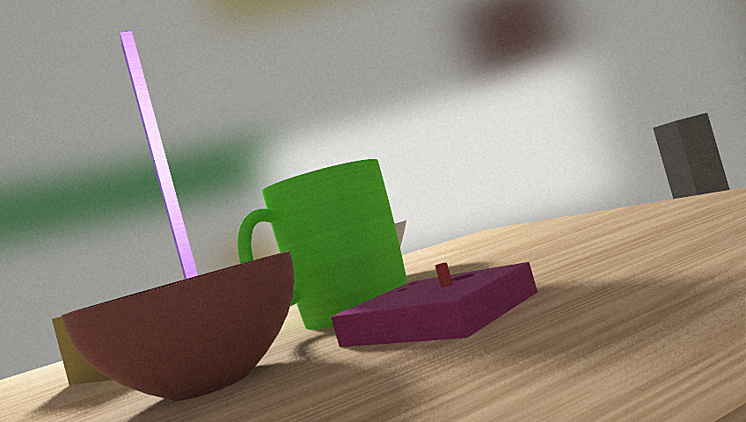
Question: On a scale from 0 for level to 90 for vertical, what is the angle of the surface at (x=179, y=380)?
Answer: 42 deg.

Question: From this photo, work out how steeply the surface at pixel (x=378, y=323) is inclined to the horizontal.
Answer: 90 deg.

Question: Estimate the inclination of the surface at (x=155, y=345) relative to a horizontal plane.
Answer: 67 deg.

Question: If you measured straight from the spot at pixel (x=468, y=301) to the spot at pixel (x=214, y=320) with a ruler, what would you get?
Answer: 5.0 inches.

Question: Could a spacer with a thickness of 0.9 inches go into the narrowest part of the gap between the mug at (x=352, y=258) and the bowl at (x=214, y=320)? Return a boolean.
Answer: False

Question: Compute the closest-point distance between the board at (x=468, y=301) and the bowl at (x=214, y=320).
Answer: 1.0 inches.

